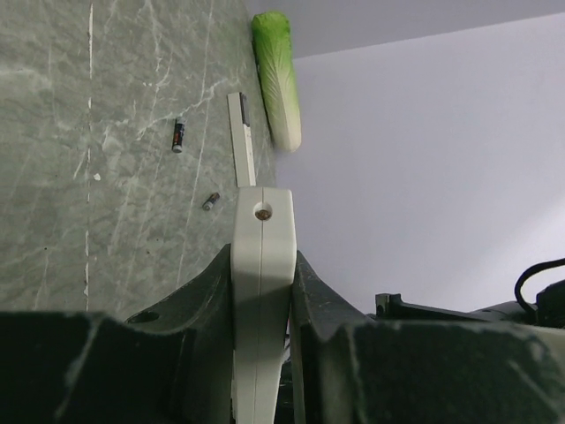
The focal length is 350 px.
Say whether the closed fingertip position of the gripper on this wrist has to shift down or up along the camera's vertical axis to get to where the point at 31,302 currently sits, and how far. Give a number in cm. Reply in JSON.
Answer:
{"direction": "down", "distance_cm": 3.4}

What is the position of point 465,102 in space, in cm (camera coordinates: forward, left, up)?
(81.1, -43.6, 26.3)

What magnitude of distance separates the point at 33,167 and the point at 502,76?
94.0cm

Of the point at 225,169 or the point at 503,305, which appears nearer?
the point at 503,305

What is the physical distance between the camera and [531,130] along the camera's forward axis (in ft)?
2.549

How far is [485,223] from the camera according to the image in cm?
77.5

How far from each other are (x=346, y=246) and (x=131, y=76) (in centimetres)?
62.7

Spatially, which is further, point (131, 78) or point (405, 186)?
point (405, 186)

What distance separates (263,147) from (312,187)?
0.177m

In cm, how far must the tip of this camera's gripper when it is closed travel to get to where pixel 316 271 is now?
70.6

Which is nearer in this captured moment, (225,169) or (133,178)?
(133,178)

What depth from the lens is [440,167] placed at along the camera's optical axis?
2.644 ft

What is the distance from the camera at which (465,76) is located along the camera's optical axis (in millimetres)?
817

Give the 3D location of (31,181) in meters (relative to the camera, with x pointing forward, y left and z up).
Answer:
(0.208, 0.152, 0.020)

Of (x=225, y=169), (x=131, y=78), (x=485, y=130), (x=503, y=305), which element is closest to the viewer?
(x=503, y=305)

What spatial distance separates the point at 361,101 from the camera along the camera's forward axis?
86.4 centimetres

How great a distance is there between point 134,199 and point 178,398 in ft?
0.894

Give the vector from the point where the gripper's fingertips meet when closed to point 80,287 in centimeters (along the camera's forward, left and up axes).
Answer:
(8.9, 13.3, -3.3)

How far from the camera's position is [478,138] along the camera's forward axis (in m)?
0.797

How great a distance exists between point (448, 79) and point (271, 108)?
1.430 feet

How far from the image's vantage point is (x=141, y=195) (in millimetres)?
315

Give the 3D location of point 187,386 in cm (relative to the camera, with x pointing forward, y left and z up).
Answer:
(6.0, 1.6, -3.0)

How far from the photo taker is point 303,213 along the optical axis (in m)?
0.861

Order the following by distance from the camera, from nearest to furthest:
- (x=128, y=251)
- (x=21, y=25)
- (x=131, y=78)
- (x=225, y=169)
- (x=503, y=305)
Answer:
(x=21, y=25)
(x=503, y=305)
(x=128, y=251)
(x=131, y=78)
(x=225, y=169)

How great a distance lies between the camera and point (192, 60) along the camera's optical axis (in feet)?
1.450

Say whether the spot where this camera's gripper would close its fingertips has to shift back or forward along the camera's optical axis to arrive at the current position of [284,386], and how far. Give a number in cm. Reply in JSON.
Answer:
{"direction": "forward", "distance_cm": 5.4}

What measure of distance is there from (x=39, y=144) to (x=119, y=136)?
81 mm
